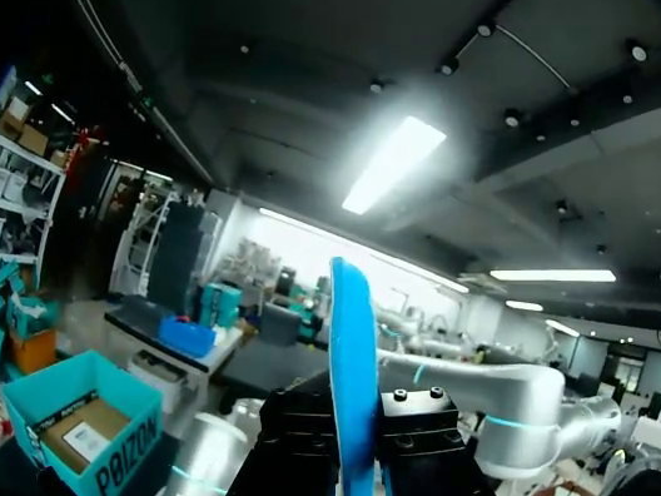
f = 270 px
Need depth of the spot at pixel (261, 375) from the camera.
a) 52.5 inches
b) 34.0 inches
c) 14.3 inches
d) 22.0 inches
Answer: a)
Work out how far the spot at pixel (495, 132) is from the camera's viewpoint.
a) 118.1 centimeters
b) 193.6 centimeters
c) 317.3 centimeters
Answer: b)
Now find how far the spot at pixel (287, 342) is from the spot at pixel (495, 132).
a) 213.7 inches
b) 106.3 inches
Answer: b)
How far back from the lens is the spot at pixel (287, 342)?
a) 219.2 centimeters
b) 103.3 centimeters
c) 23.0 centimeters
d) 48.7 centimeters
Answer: a)
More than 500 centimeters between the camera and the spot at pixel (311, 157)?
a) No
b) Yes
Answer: a)
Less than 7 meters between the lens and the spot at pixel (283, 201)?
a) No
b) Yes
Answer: b)
